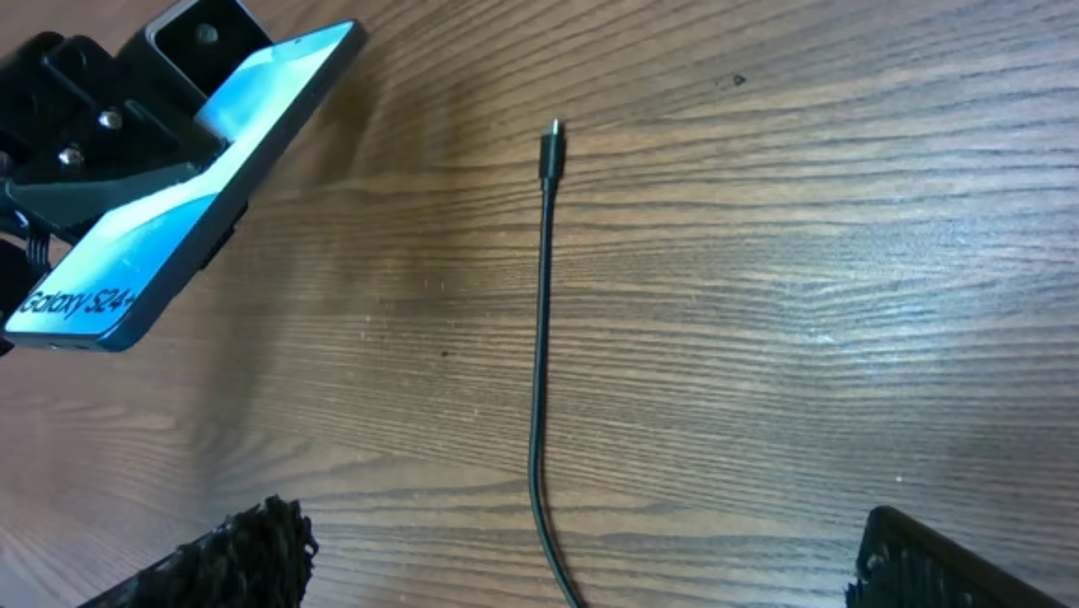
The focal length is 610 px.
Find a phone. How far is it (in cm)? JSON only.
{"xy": [101, 297], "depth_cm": 18.8}
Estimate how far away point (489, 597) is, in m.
0.310
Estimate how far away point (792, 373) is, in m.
0.227
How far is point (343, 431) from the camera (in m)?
0.373
